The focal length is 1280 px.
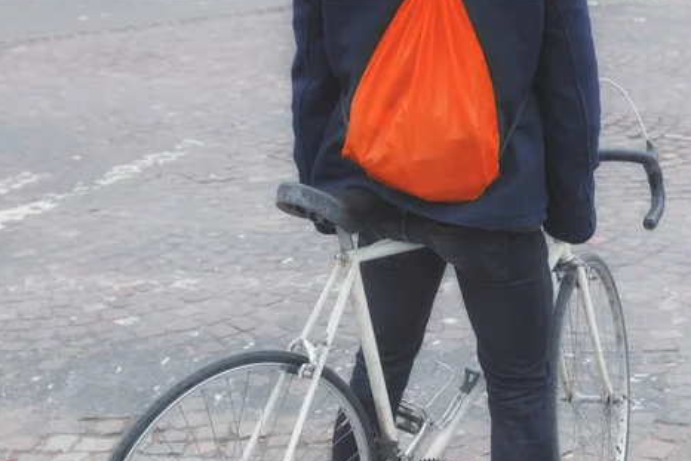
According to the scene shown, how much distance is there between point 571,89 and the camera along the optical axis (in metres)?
2.56

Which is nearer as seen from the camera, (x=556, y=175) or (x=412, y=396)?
(x=556, y=175)

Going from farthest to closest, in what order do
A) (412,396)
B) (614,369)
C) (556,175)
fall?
(412,396), (614,369), (556,175)

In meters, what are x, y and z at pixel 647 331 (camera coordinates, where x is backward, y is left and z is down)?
(-4.77, -1.12, 0.38)

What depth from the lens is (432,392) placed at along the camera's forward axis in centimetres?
429

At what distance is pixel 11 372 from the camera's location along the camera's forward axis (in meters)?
4.69

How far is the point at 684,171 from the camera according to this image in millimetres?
6819

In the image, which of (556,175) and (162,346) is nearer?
(556,175)

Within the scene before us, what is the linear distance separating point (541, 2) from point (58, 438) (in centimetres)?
239

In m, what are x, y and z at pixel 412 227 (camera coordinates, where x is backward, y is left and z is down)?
(-2.71, -0.14, -0.01)

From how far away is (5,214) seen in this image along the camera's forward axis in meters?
6.58

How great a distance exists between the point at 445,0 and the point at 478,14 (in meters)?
0.08

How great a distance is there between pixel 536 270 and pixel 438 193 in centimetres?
32

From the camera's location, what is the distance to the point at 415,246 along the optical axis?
2776mm

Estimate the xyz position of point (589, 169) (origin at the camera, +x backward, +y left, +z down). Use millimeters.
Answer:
(-2637, -503, -125)

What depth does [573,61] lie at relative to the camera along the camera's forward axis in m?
2.53

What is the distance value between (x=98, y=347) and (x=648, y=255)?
2383 millimetres

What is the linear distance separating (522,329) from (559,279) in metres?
0.38

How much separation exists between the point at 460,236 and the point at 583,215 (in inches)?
10.9

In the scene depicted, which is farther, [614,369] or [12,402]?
[12,402]

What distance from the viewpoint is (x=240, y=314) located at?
511 cm

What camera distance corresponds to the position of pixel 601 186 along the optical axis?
6609 mm

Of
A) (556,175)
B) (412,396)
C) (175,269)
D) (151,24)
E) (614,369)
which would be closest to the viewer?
(556,175)
